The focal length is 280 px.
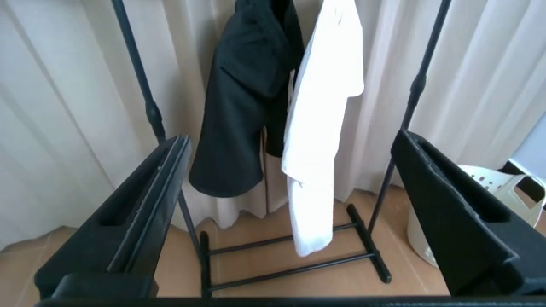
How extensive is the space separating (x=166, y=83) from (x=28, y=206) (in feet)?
3.006

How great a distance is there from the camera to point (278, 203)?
4.517 ft

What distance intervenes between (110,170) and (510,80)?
170.1 centimetres

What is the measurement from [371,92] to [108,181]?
44.31 inches

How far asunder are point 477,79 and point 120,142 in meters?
1.432

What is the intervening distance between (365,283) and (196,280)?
0.722 meters

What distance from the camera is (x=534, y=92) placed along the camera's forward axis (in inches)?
47.79

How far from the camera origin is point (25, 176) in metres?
1.092

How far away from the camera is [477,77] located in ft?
3.658

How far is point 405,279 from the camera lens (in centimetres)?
116.4

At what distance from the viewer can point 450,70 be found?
3.452 ft

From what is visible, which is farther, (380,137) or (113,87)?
(380,137)

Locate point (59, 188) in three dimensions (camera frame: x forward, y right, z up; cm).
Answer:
(116.5, -89.4, -15.4)

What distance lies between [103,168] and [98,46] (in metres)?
0.508

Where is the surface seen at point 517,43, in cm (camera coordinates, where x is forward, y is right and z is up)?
(104.3, 94.3, 41.8)

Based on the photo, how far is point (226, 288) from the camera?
1.152 meters

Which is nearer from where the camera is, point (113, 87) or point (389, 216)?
point (113, 87)

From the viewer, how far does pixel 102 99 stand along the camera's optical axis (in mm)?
906

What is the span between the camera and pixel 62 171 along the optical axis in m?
1.105

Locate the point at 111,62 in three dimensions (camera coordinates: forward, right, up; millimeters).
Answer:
(827, -476, 271)
